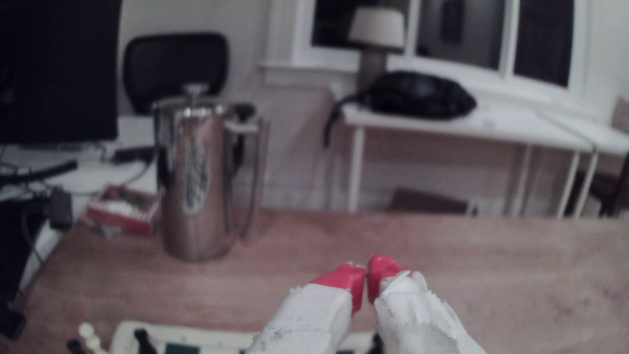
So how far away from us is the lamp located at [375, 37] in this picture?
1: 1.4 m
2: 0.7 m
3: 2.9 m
1

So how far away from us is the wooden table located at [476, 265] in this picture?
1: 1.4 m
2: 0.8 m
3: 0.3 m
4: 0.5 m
4

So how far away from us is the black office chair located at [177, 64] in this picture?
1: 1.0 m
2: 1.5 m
2

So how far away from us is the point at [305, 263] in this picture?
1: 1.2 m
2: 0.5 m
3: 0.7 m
2

